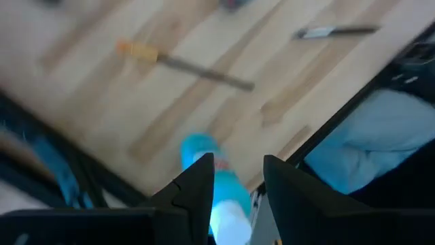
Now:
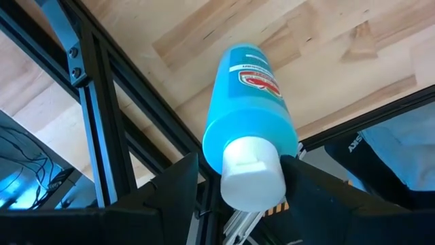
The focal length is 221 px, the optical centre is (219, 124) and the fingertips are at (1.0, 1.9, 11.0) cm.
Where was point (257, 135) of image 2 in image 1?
[227, 198]
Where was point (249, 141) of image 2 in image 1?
[221, 204]
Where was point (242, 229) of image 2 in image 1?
out of view
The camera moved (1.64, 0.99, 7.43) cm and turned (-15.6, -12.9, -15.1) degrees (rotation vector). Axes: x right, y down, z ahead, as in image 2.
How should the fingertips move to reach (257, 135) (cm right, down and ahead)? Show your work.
Same point in image 1: (227, 198)
Lens distortion: small
Without the rotation = (227, 198) rotated by (15.6, 12.9, 15.1) degrees = (264, 143)
Shift in y = 143 - 135 = 8 px, too small to triangulate
Depth by eye ≈ 10.4 cm
Right of the camera = (x - centre x) · depth / focal length = (257 - 219) · 10.4 / 221 = 1.8 cm
Down from the camera = (y - centre y) · depth / focal length = (135 - 124) · 10.4 / 221 = 0.5 cm
Offset = (right, down, depth) - fingertips = (1.8, 0.5, 10.4) - (1.0, 1.9, 11.0) = (0.8, -1.4, -0.6) cm
Would closing now pinch that exact spot? maybe
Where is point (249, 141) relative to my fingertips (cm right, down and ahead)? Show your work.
Same point in image 1: (221, 204)
Lens distortion: small
Without the rotation = (221, 204) rotated by (15.6, 12.9, 15.1) degrees = (257, 146)
Shift in x = 257 - 249 = 8 px, too small to triangulate
Depth by eye ≈ 9.8 cm
Right of the camera = (x - centre x) · depth / focal length = (249 - 219) · 9.8 / 221 = 1.3 cm
Down from the camera = (y - centre y) · depth / focal length = (141 - 124) · 9.8 / 221 = 0.8 cm
Offset = (right, down, depth) - fingertips = (1.3, 0.8, 9.8) - (1.0, 1.9, 11.0) = (0.3, -1.1, -1.2) cm
Would closing now pinch that exact spot? maybe
